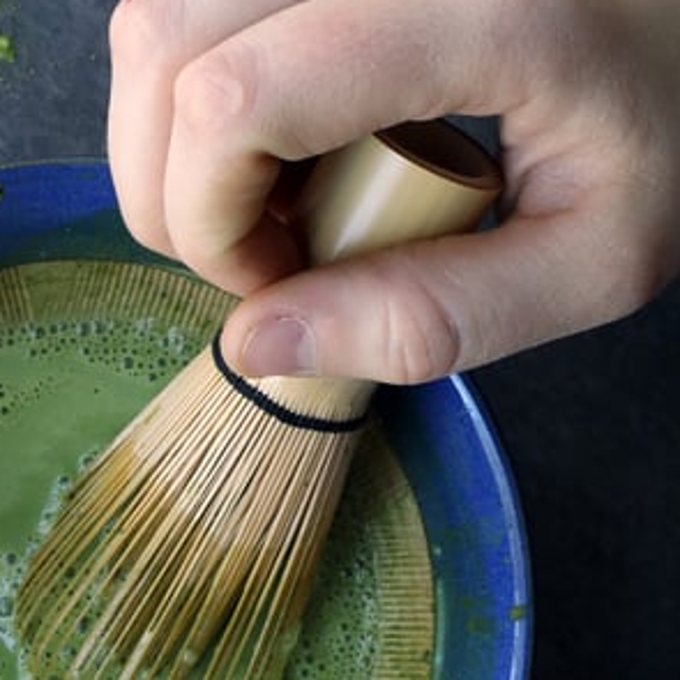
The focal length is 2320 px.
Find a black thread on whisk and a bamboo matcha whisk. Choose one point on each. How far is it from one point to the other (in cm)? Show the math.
Black thread on whisk: at (277, 406), depth: about 35.9 cm
Bamboo matcha whisk: at (227, 485), depth: about 37.0 cm
Gap in the image plane: about 1.4 cm
Depth gap = 37.0 - 35.9 = 1.1 cm
Straight-line distance = sqrt(gap in the image plane^2 + depth gap^2) = sqrt(1.4^2 + 1.1^2) = 1.8 cm
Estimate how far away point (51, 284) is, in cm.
39.1
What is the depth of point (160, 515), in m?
0.378
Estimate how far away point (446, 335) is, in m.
0.317
